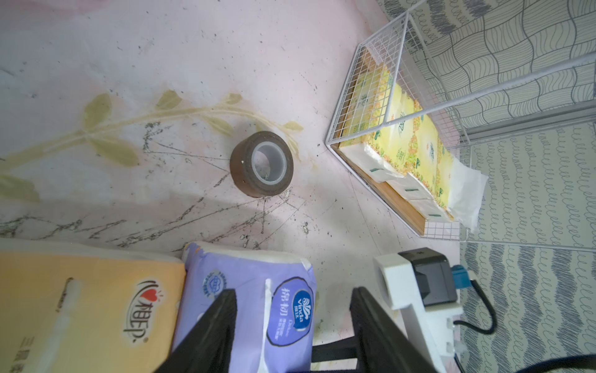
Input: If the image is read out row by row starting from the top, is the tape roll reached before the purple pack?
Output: yes
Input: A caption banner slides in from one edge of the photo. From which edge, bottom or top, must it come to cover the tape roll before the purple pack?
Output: top
